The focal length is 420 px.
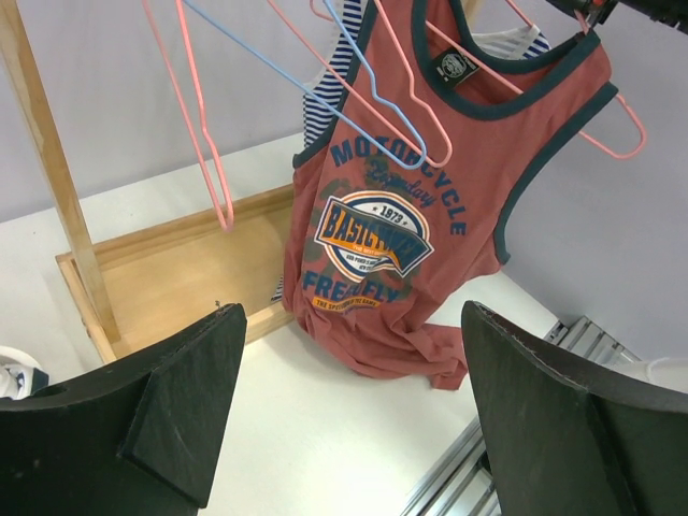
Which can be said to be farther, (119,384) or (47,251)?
(47,251)

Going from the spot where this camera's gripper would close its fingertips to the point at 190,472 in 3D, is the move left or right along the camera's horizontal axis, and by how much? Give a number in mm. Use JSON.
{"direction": "left", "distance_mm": 39}

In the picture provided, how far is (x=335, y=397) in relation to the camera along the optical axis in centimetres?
60.5

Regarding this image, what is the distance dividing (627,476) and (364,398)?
1.901ft

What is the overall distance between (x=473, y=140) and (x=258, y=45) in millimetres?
526

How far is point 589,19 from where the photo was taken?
15.01 inches

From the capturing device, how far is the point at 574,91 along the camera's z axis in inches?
15.59

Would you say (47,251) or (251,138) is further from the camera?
(251,138)

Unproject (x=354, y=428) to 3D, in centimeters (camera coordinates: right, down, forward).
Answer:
(0.7, 23.5, 58.1)

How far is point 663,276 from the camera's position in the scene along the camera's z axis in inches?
27.32

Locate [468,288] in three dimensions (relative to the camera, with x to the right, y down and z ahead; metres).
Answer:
(0.229, 0.058, 0.810)

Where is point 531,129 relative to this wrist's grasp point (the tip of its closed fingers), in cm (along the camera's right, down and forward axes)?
(18.3, -15.0, 27.2)

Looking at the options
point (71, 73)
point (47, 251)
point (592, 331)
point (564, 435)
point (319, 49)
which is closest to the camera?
point (564, 435)

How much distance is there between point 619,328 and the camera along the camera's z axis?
78.4 cm

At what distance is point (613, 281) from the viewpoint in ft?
2.48

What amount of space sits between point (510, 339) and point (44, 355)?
0.64 metres

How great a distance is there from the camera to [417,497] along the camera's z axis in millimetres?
541

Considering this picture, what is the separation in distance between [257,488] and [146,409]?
1.639ft

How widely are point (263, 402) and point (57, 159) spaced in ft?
1.25

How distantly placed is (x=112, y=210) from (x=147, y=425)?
76.0 cm

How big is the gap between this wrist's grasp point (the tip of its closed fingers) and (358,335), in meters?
0.48

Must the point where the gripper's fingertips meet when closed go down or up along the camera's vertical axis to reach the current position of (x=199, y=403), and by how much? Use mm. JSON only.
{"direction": "down", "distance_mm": 18}

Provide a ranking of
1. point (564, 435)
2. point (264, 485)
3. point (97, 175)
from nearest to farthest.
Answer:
point (564, 435) → point (264, 485) → point (97, 175)

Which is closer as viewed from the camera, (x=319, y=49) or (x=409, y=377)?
(x=409, y=377)

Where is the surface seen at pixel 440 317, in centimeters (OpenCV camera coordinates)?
(16.1, 10.4, 74.3)

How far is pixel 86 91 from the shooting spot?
24.90 inches

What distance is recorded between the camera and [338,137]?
1.674 feet
